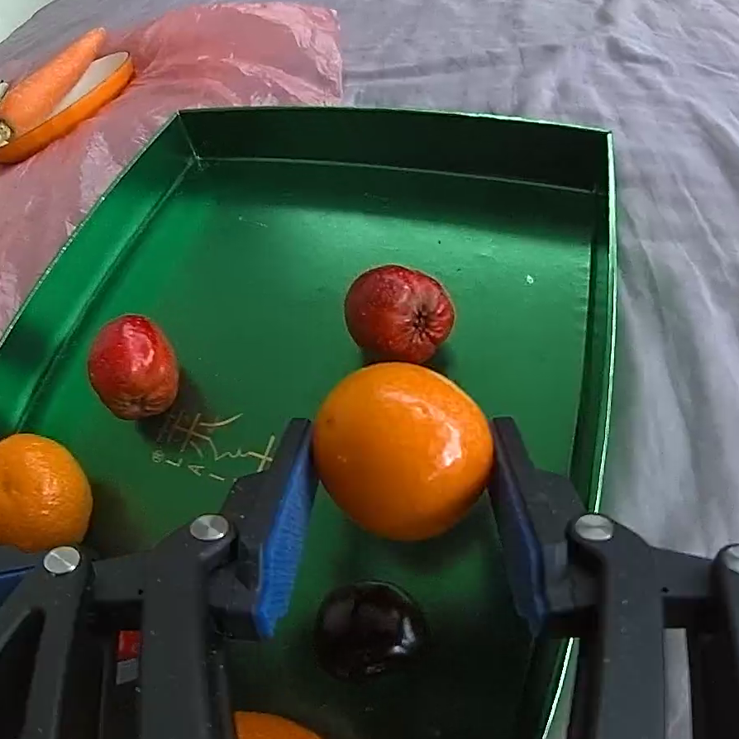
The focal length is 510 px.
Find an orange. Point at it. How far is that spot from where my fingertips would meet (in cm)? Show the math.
Where the fingertips would meet: pixel (403, 439), depth ≈ 12.9 cm
Orange: pixel (403, 444), depth ≈ 9.7 cm
Ahead = object depth - fingertip depth = 9.7 - 12.9 = -3.2 cm
Right of the fingertips ≈ 0.0 cm
Down from the fingertips ≈ -0.8 cm
Total distance = sqrt(ahead^2 + right^2 + down^2) = sqrt((-3.2)^2 + 0.0^2 + (-0.8)^2) = 3.3 cm
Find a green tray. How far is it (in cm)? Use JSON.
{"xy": [238, 231], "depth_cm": 22.4}
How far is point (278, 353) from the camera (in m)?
0.18
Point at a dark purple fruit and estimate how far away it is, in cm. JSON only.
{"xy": [371, 626], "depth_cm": 10.2}
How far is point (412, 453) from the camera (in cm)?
9.6
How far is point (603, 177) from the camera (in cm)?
19.1
